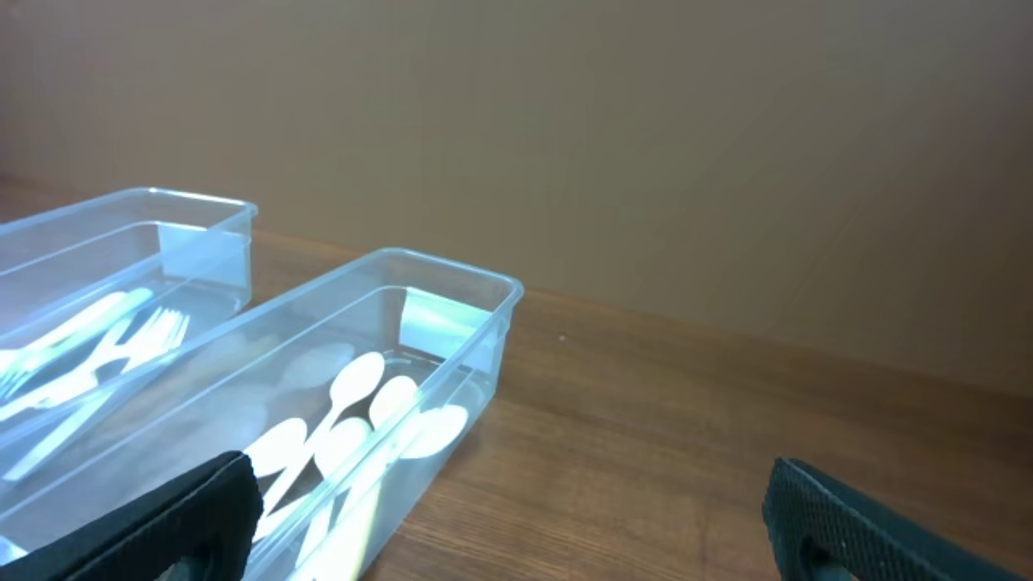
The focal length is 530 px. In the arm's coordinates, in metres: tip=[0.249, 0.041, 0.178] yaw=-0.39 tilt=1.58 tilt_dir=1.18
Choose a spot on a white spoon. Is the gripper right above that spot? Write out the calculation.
White spoon: pixel (278, 444)
Where the gripper would land: below the picture
Gap right in the picture: about -0.129 m
Gap up in the picture: about 0.195 m
Picture right, in the arm's axes = (cos(yaw), sin(yaw)) = (cos(-0.39), sin(-0.39)) = (0.925, -0.380)
Picture up, in the arm's axes = (-sin(yaw), cos(yaw)) = (0.380, 0.925)
Move = gap right * picture right + gap up * picture up = -0.129 * (0.925, -0.380) + 0.195 * (0.380, 0.925) = (-0.045, 0.229) m
Target = tip + move = (0.249, 0.041) + (-0.045, 0.229) = (0.204, 0.270) m
Length of the move = sqrt((-0.045)^2 + 0.229^2) = 0.233 m
Lined up (within 0.02 m)? 0.233 >= 0.02, so no
